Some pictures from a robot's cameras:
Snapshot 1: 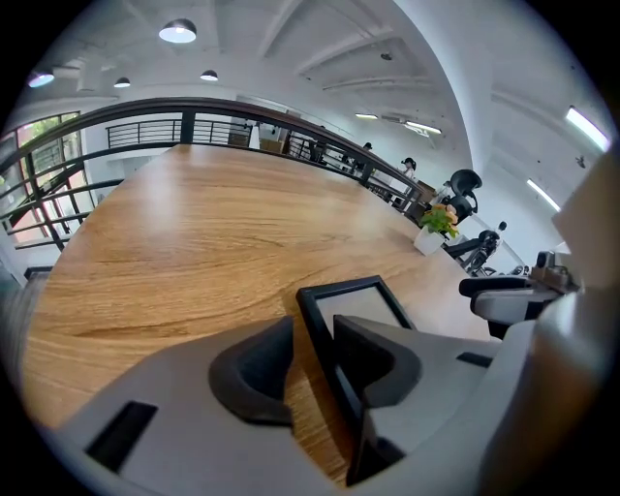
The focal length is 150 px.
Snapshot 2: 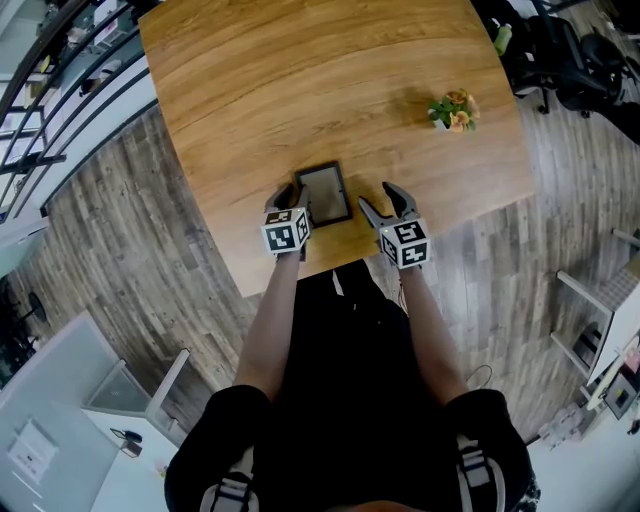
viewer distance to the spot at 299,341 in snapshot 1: 0.101m
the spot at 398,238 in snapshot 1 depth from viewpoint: 0.354m
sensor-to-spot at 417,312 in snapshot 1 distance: 0.166m
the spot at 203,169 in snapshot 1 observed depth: 0.280m
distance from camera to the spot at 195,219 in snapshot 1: 0.156m
